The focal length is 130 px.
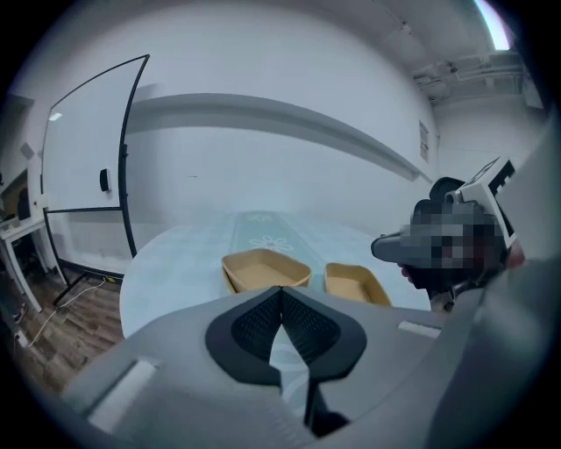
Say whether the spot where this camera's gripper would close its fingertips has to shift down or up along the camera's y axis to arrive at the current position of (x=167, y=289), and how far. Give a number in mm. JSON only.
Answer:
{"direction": "down", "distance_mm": 86}

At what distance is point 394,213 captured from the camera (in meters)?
1.479

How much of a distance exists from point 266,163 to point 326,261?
789 mm

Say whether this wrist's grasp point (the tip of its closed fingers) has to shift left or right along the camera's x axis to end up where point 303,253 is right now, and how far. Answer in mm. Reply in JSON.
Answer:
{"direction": "right", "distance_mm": 70}

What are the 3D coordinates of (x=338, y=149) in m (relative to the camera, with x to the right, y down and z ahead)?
(0.512, -0.639, 1.014)

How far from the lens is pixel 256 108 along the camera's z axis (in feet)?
2.442

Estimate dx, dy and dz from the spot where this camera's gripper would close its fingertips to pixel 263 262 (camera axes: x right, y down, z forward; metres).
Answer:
(-0.049, 0.045, 0.206)

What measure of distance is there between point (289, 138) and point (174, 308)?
1.091m

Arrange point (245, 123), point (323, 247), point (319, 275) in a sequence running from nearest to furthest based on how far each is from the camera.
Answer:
point (319, 275) → point (323, 247) → point (245, 123)

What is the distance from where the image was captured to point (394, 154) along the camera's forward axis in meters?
1.082

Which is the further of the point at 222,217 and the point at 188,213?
the point at 188,213

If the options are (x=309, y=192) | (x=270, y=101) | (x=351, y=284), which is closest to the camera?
(x=351, y=284)

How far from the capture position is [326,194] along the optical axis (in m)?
1.102

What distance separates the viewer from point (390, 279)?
29.9 centimetres

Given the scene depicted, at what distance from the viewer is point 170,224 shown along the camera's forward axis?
0.824m

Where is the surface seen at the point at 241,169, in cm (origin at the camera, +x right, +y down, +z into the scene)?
(-27.0, -37.1, 86.9)

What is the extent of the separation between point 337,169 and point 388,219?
3.620 ft

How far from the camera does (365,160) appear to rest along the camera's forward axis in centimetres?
112.0

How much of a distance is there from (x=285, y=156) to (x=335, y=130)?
52.4cm

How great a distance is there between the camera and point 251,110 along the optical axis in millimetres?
756

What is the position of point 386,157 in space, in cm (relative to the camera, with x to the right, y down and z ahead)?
(121.2, -74.8, 118.4)

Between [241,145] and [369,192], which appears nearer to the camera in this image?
[241,145]

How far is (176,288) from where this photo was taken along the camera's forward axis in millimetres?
218

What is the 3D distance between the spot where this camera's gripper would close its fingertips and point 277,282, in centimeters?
17.2

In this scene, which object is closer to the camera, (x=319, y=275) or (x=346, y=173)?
(x=319, y=275)

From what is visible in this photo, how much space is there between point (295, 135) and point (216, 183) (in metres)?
0.682

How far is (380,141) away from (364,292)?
1.341 metres
